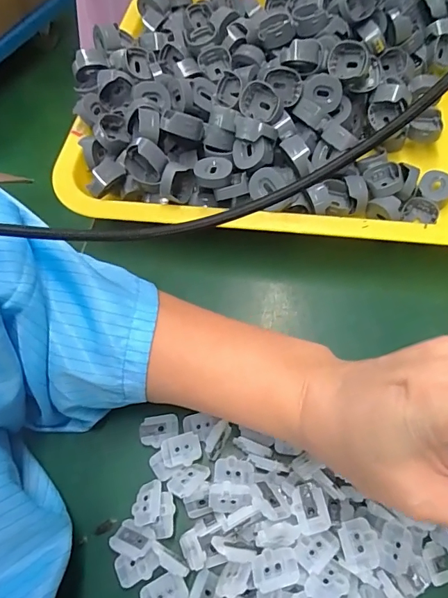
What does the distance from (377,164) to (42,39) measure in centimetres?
183.2

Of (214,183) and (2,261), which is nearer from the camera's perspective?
(2,261)

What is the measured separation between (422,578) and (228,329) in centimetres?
15.2

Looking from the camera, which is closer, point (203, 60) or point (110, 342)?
point (110, 342)

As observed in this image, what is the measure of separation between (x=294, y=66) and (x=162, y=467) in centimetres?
27.8

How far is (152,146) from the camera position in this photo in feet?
0.949

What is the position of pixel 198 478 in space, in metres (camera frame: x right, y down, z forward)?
(-0.012, 0.096, 0.236)

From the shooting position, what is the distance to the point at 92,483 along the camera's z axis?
0.253 meters

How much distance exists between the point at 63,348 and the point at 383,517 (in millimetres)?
181

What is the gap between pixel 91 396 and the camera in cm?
23.5

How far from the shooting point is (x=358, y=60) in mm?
306

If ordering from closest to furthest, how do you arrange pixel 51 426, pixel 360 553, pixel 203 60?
pixel 360 553, pixel 51 426, pixel 203 60

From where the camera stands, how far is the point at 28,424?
0.859ft

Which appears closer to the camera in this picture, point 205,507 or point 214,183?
point 205,507

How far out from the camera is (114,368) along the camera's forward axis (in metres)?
0.224

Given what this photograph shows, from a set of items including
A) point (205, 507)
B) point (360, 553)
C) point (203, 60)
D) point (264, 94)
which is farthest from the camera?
point (203, 60)

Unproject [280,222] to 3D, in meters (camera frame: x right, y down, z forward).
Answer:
(0.038, -0.050, 0.282)

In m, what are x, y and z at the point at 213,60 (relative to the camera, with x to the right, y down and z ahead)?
(-0.007, -0.183, 0.333)

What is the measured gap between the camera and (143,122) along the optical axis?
0.297m

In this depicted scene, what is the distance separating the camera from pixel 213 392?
21.0cm

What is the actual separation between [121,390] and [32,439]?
74 mm

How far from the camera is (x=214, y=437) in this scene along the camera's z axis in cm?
24.4
